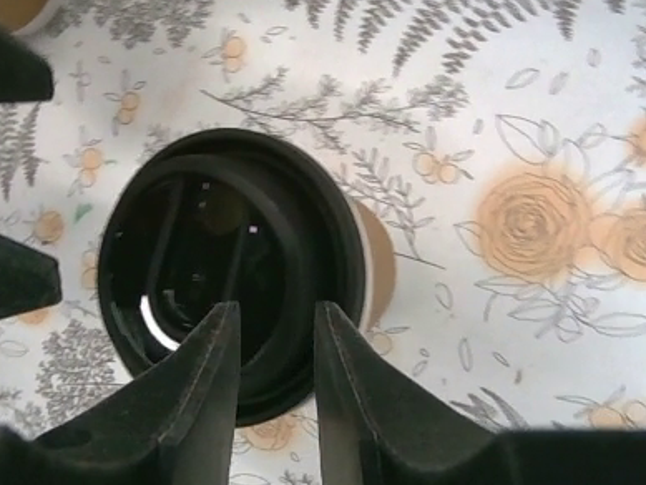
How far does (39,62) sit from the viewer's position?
0.647 feet

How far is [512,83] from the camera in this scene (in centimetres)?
26.1

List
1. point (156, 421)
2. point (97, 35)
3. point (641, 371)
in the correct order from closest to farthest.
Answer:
point (156, 421) → point (641, 371) → point (97, 35)

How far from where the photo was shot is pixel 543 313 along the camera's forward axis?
257 millimetres

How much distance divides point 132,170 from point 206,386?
24.3 cm

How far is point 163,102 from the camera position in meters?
0.313

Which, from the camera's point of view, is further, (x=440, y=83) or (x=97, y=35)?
(x=97, y=35)

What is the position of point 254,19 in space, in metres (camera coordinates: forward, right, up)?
(0.297, -0.031, 0.103)

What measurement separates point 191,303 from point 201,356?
0.080 meters

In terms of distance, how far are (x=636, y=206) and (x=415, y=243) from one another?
0.083 meters

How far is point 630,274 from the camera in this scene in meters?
0.247

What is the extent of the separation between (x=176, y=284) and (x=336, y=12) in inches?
6.17

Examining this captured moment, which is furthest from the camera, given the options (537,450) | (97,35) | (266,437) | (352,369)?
(97,35)

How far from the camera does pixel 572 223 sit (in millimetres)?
254

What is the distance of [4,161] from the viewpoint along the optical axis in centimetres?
34.6

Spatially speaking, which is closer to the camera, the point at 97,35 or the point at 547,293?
the point at 547,293

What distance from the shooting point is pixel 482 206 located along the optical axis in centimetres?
26.4

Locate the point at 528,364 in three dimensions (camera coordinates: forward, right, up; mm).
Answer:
(259, 80, -47)

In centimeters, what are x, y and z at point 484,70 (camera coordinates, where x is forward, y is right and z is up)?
(26.4, 6.4, 6.9)

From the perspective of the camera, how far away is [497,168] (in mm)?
263

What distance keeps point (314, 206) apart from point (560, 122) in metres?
0.125

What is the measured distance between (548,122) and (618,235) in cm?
5.0

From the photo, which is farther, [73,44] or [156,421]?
[73,44]
